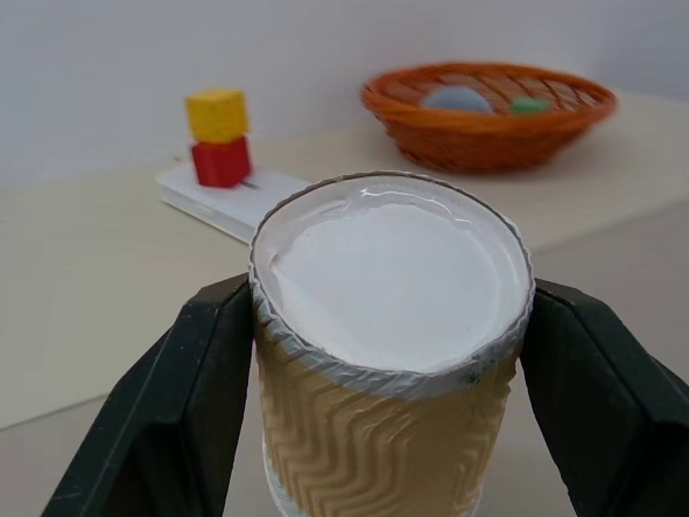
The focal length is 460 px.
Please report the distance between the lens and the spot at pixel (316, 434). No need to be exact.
3 inches
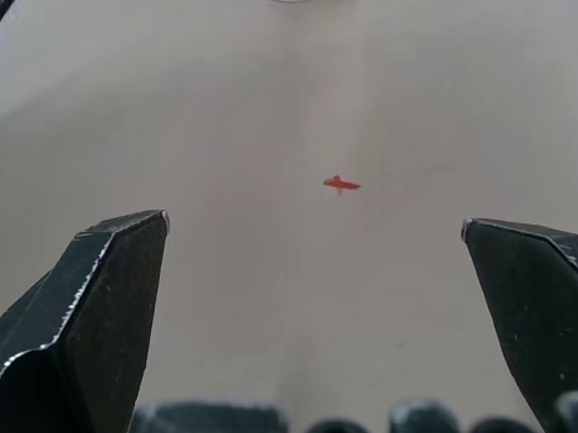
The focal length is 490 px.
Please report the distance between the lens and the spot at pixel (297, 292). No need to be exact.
7 inches
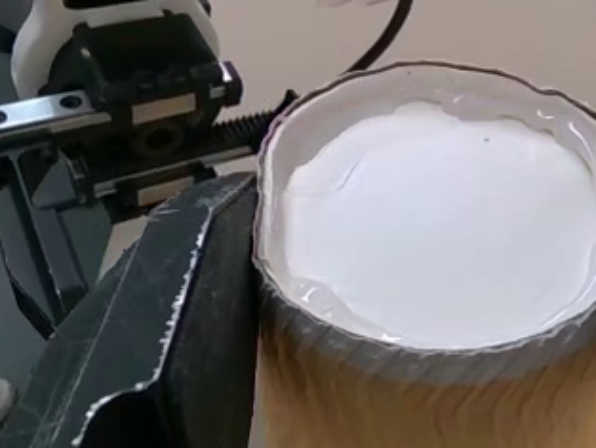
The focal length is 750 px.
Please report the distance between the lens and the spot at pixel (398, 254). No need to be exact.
4 inches
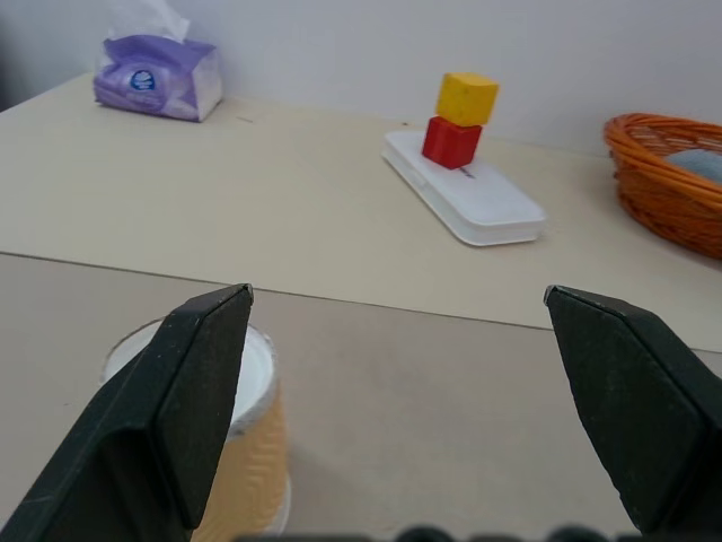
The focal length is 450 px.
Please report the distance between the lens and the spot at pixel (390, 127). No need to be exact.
24 inches
